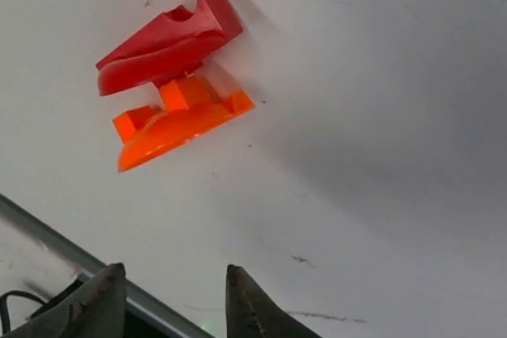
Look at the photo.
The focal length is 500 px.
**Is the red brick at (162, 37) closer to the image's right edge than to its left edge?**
no

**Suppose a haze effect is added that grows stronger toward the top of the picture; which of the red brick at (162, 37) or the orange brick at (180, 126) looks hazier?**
the red brick

